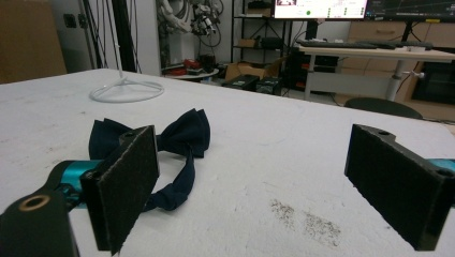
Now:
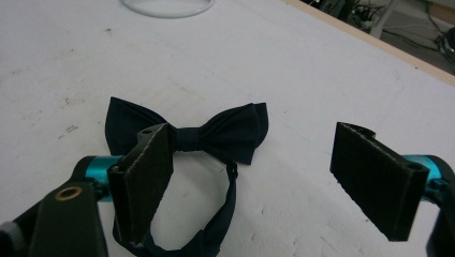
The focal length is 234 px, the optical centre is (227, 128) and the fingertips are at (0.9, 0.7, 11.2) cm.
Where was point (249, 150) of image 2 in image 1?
[200, 145]
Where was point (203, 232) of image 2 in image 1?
[172, 184]
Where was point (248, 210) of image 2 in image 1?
[206, 178]
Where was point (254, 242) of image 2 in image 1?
[214, 193]
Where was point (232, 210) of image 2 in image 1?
[193, 174]
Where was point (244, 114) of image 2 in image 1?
[189, 114]
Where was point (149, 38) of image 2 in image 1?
[116, 112]
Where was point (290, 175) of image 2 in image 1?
[234, 158]
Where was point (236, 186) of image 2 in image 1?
[194, 162]
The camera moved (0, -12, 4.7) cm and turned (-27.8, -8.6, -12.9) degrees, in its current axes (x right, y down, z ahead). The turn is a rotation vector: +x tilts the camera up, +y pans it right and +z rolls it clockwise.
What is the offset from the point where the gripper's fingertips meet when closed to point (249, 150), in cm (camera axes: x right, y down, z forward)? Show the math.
In image 1: (200, 145)
Lens distortion: small
With the camera's turn undone = (200, 145) rotated by (27.8, 8.6, 12.9) degrees = (245, 24)
Parallax in y = 24 - 150 = -126 px
Pixels from centre = 24 - 128 = -104 px
Depth = (focal length × move down - pixels from centre × move ahead) / parallax = (234 × (-12) - (-104) × 4.7) / (-126) = (-2808 - (-488.8)) / (-126) = -2319.2 / (-126) = 18.4 cm
Right of the camera = (x - centre x) × depth / focal length = (249 - 227) × 18.4 / 234 = 1.7 cm
Down from the camera = (y - centre y) × depth / focal length = (150 - 128) × 18.4 / 234 = 1.7 cm
From the fingertips = (right, down, depth) - fingertips = (1.7, 1.7, 18.4) - (0.9, 0.7, 11.2) = (0.8, 1.0, 7.2) cm
Between the fingers? no
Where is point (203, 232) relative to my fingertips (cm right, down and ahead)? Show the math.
In image 1: (172, 184)
Lens distortion: small
With the camera's turn undone = (172, 184) rotated by (27.8, 8.6, 12.9) degrees = (210, 59)
Parallax in y = 59 - 232 = -173 px
Pixels from centre = 59 - 128 = -69 px
Depth = (focal length × move down - pixels from centre × move ahead) / parallax = (234 × (-12) - (-69) × 4.7) / (-173) = (-2808 - (-324.3)) / (-173) = -2483.7 / (-173) = 14.4 cm
Right of the camera = (x - centre x) × depth / focal length = (203 - 227) × 14.4 / 234 = -1.5 cm
Down from the camera = (y - centre y) × depth / focal length = (232 - 128) × 14.4 / 234 = 6.4 cm
From the fingertips = (right, down, depth) - fingertips = (-1.5, 6.4, 14.4) - (0.9, 0.7, 11.2) = (-2.4, 5.7, 3.2) cm
Between the fingers? no
